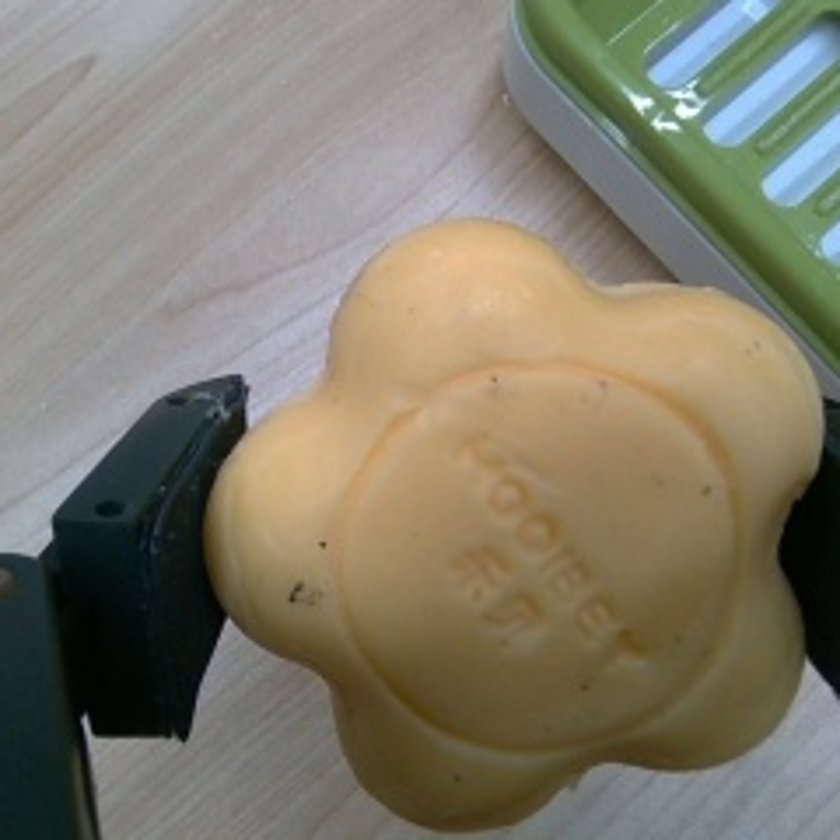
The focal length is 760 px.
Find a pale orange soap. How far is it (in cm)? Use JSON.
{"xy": [498, 516], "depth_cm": 6.5}
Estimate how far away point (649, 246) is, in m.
0.151
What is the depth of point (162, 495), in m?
0.072
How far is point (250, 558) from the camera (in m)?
0.070
